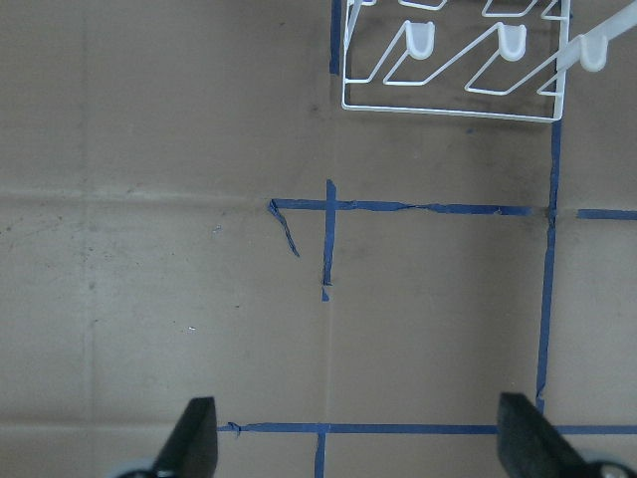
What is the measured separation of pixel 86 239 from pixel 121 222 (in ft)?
0.134

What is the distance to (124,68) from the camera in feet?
1.537

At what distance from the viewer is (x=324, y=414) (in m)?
0.499

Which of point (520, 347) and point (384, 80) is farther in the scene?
point (520, 347)

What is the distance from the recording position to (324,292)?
0.491 meters

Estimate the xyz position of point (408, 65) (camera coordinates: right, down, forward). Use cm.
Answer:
(9.1, -18.0, 47.9)

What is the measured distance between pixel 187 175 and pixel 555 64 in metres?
0.402

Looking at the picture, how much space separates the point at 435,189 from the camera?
1.605ft

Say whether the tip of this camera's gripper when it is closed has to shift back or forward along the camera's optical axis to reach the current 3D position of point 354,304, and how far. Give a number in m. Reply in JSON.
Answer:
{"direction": "forward", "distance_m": 0.333}

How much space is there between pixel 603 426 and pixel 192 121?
21.87 inches

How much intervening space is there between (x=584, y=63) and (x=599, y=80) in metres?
0.200

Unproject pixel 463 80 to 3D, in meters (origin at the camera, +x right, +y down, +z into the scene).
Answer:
(0.149, -0.166, 0.483)

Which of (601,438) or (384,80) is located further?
(601,438)

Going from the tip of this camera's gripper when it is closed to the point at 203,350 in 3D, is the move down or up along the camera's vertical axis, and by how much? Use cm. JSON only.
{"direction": "down", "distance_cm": 6.0}

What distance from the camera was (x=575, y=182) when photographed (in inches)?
19.49

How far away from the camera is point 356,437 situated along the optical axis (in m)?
0.501

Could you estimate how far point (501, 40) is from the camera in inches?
12.71

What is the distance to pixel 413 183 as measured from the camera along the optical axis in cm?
48.8

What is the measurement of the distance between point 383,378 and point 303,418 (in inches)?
3.81

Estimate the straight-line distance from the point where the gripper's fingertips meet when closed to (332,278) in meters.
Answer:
0.331

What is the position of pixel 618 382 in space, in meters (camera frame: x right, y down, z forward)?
(0.330, 0.160, 0.510)

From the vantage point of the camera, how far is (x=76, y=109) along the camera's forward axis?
1.537 ft

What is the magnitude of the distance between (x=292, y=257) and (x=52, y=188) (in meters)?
0.255

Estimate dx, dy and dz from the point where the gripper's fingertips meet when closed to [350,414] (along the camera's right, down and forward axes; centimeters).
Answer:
(2.1, 13.2, 34.0)

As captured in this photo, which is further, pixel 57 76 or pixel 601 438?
pixel 601 438
